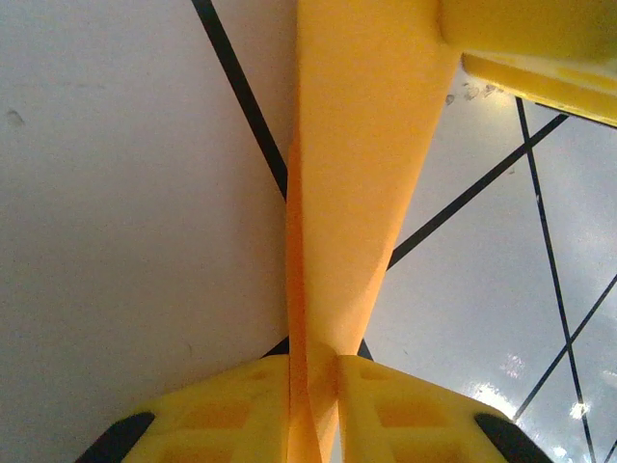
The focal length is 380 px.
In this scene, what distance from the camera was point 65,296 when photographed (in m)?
0.068

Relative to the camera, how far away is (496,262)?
0.139m

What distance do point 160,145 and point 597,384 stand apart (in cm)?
24.2

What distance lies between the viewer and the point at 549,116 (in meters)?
0.148

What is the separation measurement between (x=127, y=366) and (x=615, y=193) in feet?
0.743

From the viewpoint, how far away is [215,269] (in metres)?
0.082

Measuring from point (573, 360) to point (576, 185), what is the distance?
8.4 cm

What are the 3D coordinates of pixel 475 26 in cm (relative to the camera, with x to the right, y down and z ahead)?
(3.1, -3.8, 7.0)

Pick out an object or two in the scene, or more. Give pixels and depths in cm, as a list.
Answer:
- folded strip [357,145]: 8.9 cm

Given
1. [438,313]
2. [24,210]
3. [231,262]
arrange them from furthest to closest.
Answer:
[438,313] → [231,262] → [24,210]

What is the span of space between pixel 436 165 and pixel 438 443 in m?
0.081

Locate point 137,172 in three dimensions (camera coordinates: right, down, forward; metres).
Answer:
(-0.032, -0.012, 0.072)

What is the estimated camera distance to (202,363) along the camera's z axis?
0.083 m

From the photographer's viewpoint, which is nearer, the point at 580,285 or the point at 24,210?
the point at 24,210

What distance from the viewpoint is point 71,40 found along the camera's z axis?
6.4 centimetres

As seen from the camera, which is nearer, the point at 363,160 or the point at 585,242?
the point at 363,160

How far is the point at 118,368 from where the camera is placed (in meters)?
0.074

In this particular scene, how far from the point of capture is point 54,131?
2.54 inches
